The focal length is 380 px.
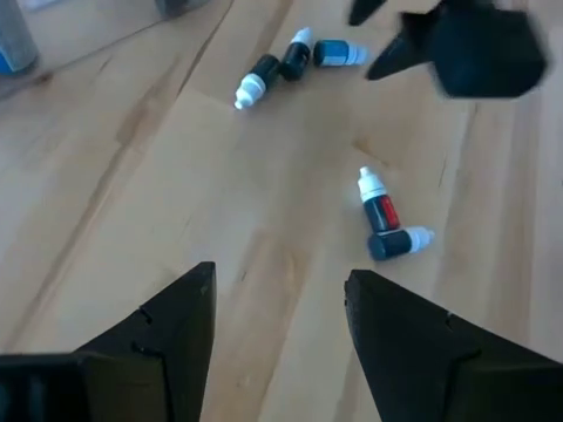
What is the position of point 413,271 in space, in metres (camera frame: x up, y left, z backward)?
(-0.043, -0.092, -0.275)

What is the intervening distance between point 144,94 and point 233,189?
0.094 metres

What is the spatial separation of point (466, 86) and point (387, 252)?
0.362ft

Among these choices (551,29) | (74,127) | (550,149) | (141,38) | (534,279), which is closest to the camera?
(74,127)

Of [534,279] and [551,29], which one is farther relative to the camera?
[551,29]

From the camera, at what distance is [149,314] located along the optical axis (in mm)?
70

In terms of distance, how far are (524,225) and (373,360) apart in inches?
11.28

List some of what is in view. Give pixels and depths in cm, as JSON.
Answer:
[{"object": "red-labelled bottle", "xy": [378, 211], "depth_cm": 26.5}]

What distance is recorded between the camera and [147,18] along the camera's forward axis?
28.4cm

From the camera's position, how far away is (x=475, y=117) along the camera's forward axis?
34.3 centimetres

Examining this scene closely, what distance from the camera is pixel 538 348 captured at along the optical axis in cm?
28.3

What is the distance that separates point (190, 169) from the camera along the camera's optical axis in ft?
0.831

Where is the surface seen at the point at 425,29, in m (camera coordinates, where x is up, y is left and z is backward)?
(0.105, -0.082, -0.226)

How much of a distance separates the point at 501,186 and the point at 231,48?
245 millimetres

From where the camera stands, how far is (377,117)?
313 millimetres

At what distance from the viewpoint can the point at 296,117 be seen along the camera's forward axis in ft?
0.956

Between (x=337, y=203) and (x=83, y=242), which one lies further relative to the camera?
(x=337, y=203)

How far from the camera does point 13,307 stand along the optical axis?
0.646 ft
